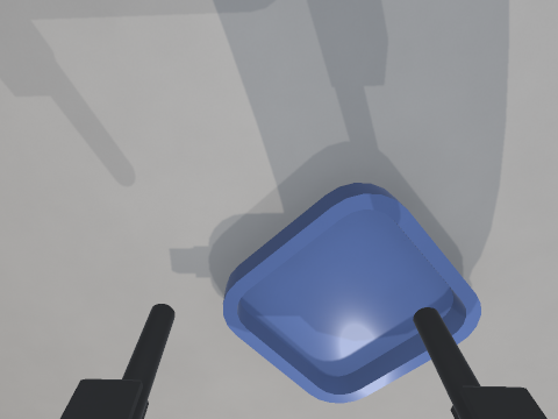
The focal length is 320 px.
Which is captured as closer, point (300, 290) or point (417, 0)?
point (417, 0)

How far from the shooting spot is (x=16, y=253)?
164 mm

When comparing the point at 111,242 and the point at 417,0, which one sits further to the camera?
the point at 111,242

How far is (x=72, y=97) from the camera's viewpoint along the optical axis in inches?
5.34

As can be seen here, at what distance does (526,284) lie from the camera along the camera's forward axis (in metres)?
0.185

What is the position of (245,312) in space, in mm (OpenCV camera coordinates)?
(-19, 58, 180)

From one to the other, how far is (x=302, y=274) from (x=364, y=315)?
4.7 centimetres

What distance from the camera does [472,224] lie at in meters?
0.169

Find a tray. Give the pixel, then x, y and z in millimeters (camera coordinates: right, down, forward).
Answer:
(347, 295), at (38, 48, 180)

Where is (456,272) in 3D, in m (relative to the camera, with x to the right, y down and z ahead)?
(0.087, 0.031, 0.162)

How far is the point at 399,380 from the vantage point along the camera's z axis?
212mm

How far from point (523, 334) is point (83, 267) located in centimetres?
26.0

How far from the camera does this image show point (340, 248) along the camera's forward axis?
0.168 metres

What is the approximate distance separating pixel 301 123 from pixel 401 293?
109 mm

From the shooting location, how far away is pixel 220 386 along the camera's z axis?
209 mm

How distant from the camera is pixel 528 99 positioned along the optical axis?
0.145m

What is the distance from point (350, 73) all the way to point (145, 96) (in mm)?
89
